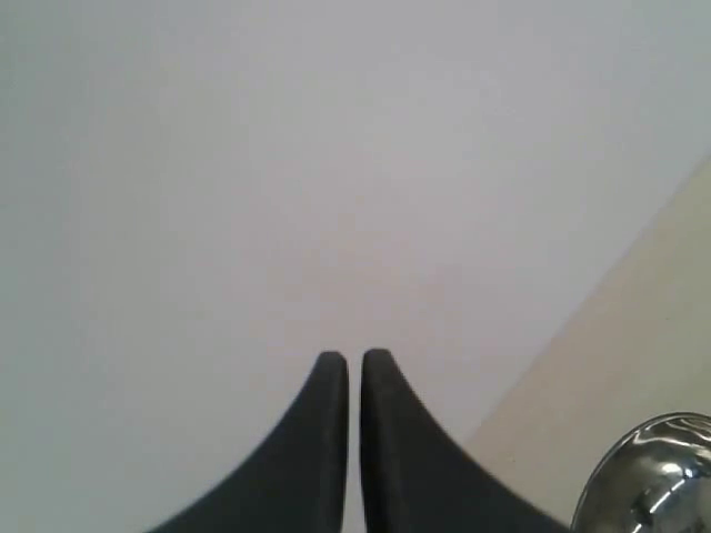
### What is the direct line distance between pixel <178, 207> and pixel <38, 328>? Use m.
roughly 0.267 metres

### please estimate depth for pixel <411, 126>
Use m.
roughly 0.617 metres

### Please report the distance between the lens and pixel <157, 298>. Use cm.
roughly 70.8 centimetres

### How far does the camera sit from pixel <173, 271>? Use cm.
roughly 69.6 centimetres

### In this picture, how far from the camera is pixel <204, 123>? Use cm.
roughly 63.2 centimetres

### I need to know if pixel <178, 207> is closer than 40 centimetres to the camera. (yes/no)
no

